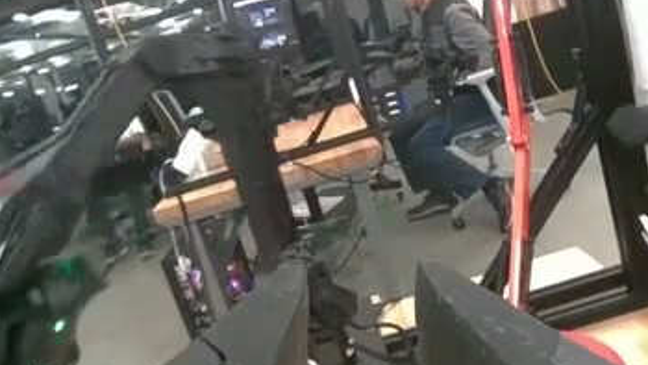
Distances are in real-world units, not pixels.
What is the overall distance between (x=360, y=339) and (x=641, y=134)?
0.374m

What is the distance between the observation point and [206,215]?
192.7 centimetres

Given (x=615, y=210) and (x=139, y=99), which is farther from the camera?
(x=615, y=210)

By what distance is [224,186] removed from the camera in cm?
193.5

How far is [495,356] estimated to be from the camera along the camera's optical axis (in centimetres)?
7.2

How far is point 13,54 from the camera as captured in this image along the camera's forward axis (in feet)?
13.691

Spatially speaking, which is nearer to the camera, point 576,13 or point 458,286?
point 458,286

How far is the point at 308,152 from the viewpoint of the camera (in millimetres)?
1824

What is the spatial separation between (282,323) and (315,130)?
189.5cm

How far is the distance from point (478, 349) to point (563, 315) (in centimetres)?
67.5

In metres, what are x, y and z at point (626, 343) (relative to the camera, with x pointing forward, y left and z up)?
(0.629, -0.315, -0.168)

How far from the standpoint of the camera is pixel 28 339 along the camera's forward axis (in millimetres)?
438

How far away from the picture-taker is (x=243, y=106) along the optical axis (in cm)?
59.2

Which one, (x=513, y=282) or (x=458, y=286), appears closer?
(x=458, y=286)

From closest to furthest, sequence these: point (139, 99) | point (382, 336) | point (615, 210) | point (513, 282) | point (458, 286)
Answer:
point (458, 286) < point (139, 99) < point (513, 282) < point (615, 210) < point (382, 336)

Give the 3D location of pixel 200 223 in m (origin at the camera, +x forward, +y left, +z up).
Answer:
(2.007, 0.414, -0.137)

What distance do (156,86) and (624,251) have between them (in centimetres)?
53.2

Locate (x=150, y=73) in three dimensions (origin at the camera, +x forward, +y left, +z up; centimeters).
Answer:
(52.8, 15.4, 9.7)

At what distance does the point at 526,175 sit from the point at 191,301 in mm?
2201

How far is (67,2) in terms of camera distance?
13.464ft

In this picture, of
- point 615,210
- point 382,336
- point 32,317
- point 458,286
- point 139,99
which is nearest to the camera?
point 458,286

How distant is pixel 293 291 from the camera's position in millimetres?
91

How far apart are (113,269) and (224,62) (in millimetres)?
4223
